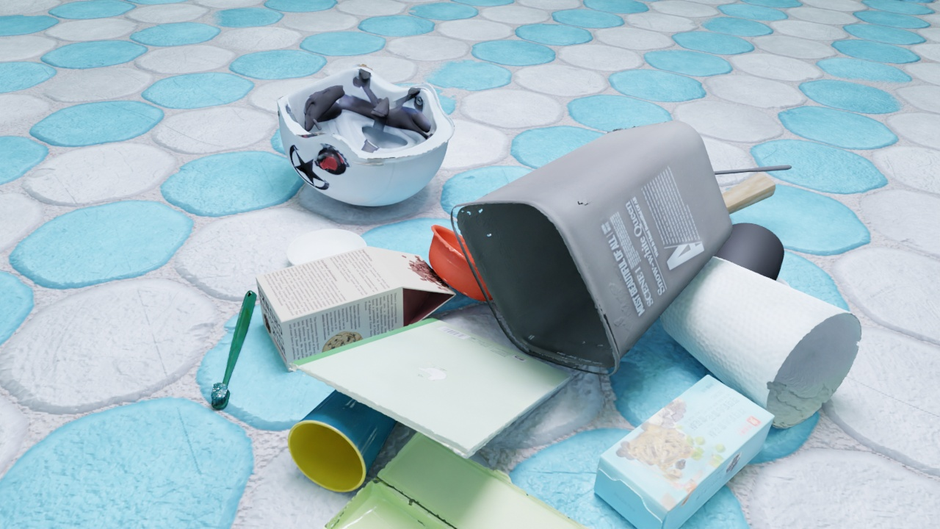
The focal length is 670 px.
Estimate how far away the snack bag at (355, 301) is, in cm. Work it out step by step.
Edge pixels: (265, 328), (429, 266)
Physical size ≈ 20.4 cm
Size in the image = √((429 - 265)² + (328 - 266)²) = 175 px
Distance = focal length · physical size / size in the image = 670 · 20.4 / 175 = 78.1 cm
